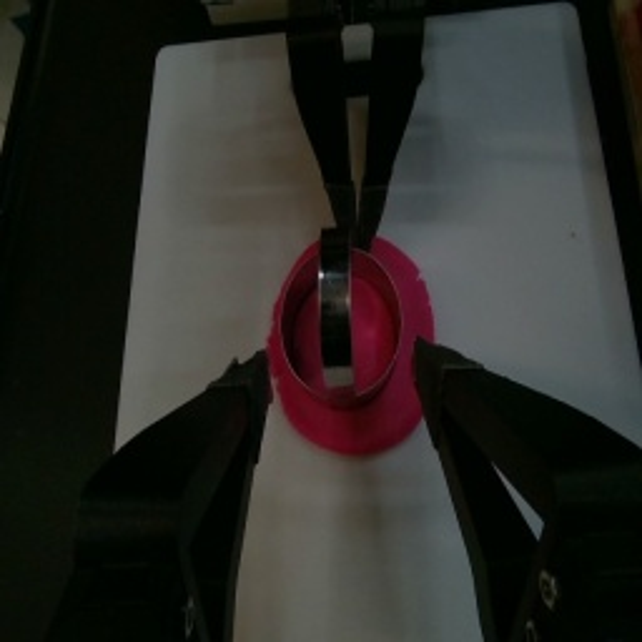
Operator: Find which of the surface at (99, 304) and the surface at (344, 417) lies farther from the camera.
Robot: surface at (99, 304)
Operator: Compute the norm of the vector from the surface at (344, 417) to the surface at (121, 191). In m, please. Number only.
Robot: 0.168
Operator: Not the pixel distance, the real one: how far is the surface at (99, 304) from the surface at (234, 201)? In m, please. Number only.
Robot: 0.088
